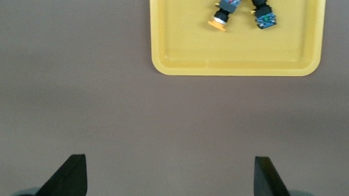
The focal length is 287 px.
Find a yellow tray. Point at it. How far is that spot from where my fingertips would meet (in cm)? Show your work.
Where the fingertips would meet: pixel (173, 163), depth ~ 16.4 cm
Yellow tray: pixel (168, 61), depth ~ 59.7 cm
Ahead = object depth - fingertip depth = 59.7 - 16.4 = 43.3 cm
Right of the fingertips ~ -3.9 cm
Down from the fingertips ~ -5.4 cm
Straight-line distance = sqrt(ahead**2 + right**2 + down**2) = sqrt(43.3**2 + (-3.9)**2 + (-5.4)**2) = 43.8 cm
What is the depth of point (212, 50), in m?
0.60
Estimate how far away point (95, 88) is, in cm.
62.6
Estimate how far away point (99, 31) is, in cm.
60.1
